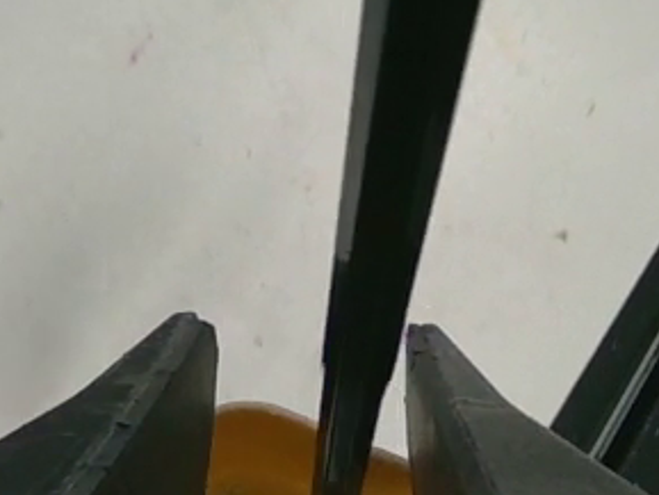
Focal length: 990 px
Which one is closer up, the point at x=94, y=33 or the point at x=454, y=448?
Closer: the point at x=454, y=448

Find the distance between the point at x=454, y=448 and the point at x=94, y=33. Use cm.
Roughly 23.7cm in a straight line.

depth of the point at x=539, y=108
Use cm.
I'd say 36.4cm.

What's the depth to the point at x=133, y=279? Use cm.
Close to 30.0cm.

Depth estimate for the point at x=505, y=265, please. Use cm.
Somewhere near 35.4cm.

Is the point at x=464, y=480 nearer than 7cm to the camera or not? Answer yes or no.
no

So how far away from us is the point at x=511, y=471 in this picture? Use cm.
About 8.8cm.

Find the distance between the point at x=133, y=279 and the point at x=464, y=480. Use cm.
~22.4cm

